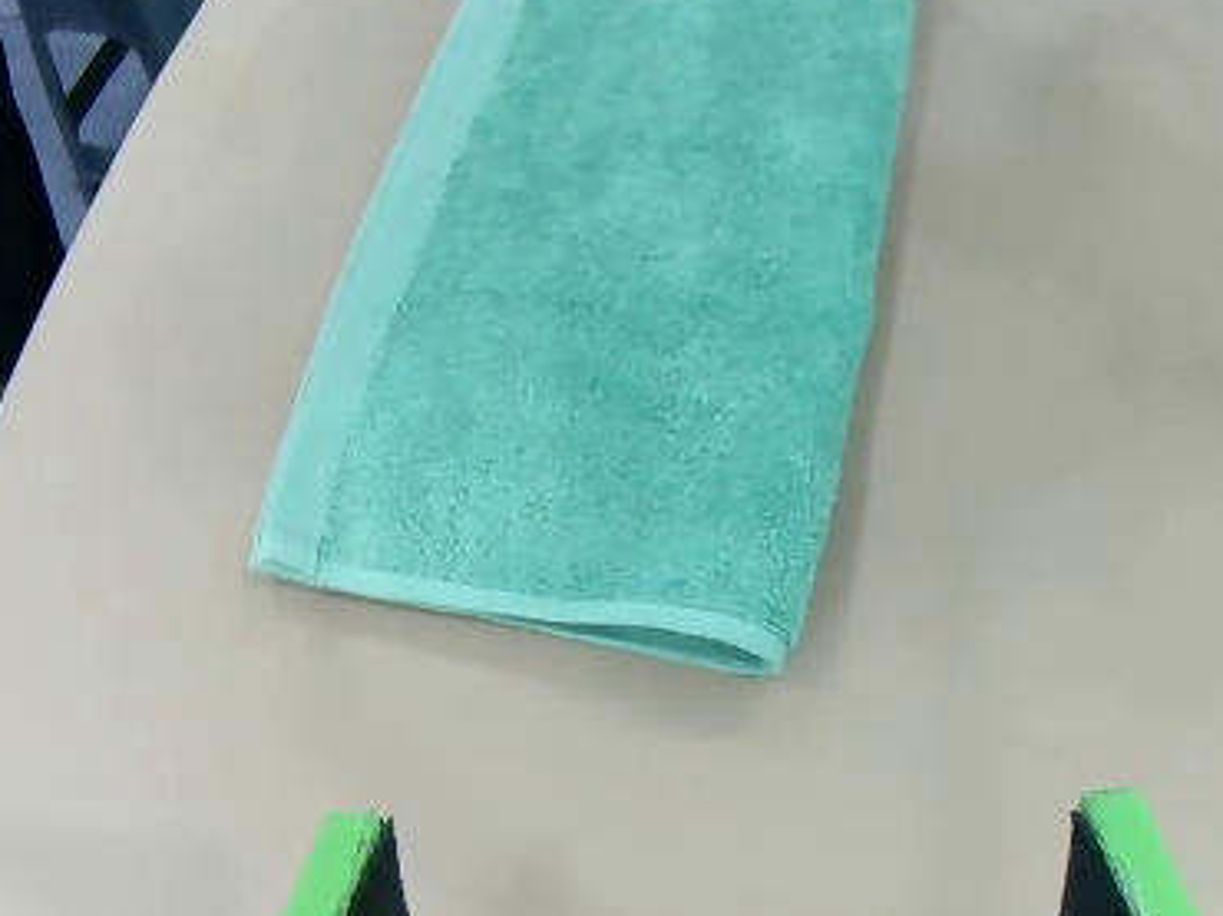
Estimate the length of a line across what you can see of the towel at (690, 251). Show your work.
Physical span ≈ 17.9 cm
Edges: (380, 188), (872, 288)
Span in pixels = √((872 - 380)² + (288 - 188)²) = 502 px
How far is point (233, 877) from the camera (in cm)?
31.3
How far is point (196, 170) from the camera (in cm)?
41.5
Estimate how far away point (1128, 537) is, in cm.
36.8
